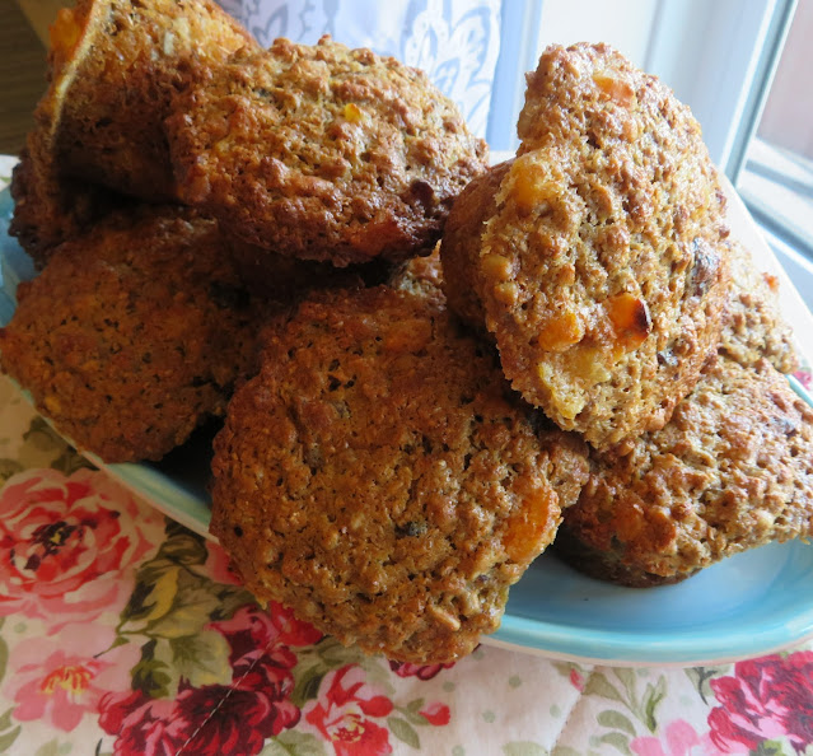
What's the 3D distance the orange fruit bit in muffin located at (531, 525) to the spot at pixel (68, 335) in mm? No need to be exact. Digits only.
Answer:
104
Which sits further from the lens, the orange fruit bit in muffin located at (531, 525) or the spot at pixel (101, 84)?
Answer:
spot at pixel (101, 84)
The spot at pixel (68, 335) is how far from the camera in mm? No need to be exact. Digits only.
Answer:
227
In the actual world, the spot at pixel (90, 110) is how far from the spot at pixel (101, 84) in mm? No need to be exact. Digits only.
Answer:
6
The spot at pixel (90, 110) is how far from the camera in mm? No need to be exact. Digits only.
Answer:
225
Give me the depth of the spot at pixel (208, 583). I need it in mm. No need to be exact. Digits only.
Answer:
234
